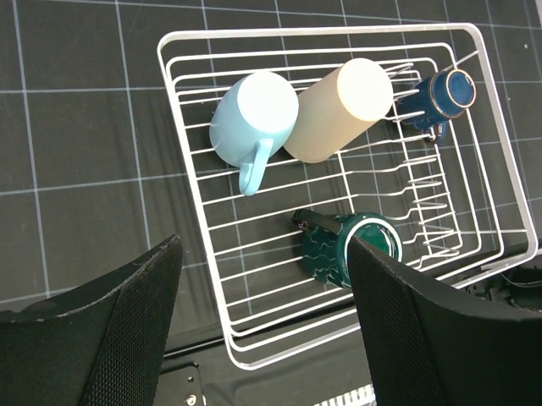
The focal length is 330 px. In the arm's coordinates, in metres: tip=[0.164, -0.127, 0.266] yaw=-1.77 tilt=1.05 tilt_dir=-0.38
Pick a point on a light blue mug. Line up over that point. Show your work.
Light blue mug: at (255, 117)
Where the gripper would land: (200, 251)
Offset right in the image ≈ 0.030 m
Offset up in the image ≈ 0.115 m
Image right, in the arm's axes = (cos(yaw), sin(yaw)) = (cos(-1.77), sin(-1.77)) = (-0.198, -0.980)
Image up, in the arm's axes = (-sin(yaw), cos(yaw)) = (0.980, -0.198)
Move = offset right * image right + offset up * image up = 0.030 * (-0.198, -0.980) + 0.115 * (0.980, -0.198) = (0.107, -0.052) m
Goal = tip + move = (0.164, -0.127) + (0.107, -0.052) = (0.271, -0.179) m
Length of the move = sqrt(0.107^2 + (-0.052)^2) = 0.119 m
Already lined up (within 0.02 m)? 0.119 >= 0.02, so no
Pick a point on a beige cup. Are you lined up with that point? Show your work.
Beige cup: at (352, 97)
Where the gripper would land: (200, 251)
Offset right in the image ≈ 0.113 m
Offset up in the image ≈ 0.135 m
Image right, in the arm's axes = (cos(yaw), sin(yaw)) = (cos(-1.77), sin(-1.77)) = (-0.198, -0.980)
Image up, in the arm's axes = (-sin(yaw), cos(yaw)) = (0.980, -0.198)
Move = offset right * image right + offset up * image up = 0.113 * (-0.198, -0.980) + 0.135 * (0.980, -0.198) = (0.110, -0.137) m
Goal = tip + move = (0.164, -0.127) + (0.110, -0.137) = (0.274, -0.264) m
Length of the move = sqrt(0.110^2 + (-0.137)^2) = 0.176 m
Lined up (within 0.02 m)? 0.176 >= 0.02, so no
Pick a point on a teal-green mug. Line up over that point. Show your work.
Teal-green mug: at (328, 236)
Where the gripper would land: (200, 251)
Offset right in the image ≈ 0.123 m
Offset up in the image ≈ 0.015 m
Image right, in the arm's axes = (cos(yaw), sin(yaw)) = (cos(-1.77), sin(-1.77)) = (-0.198, -0.980)
Image up, in the arm's axes = (-sin(yaw), cos(yaw)) = (0.980, -0.198)
Move = offset right * image right + offset up * image up = 0.123 * (-0.198, -0.980) + 0.015 * (0.980, -0.198) = (-0.010, -0.124) m
Goal = tip + move = (0.164, -0.127) + (-0.010, -0.124) = (0.154, -0.251) m
Length of the move = sqrt((-0.010)^2 + (-0.124)^2) = 0.124 m
Already lined up (within 0.02 m)? 0.124 >= 0.02, so no
